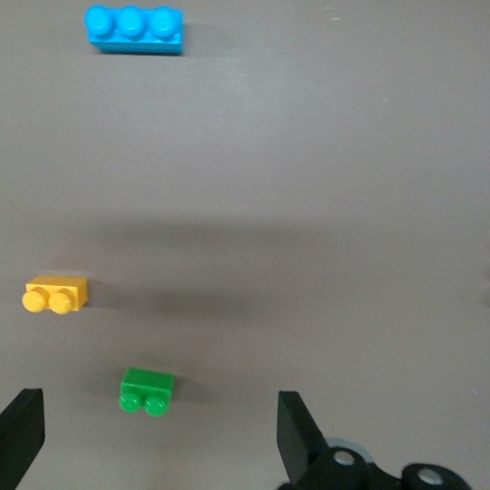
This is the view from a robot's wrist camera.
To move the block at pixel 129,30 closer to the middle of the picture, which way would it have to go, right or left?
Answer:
Right
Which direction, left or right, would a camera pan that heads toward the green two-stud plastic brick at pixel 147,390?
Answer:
Left
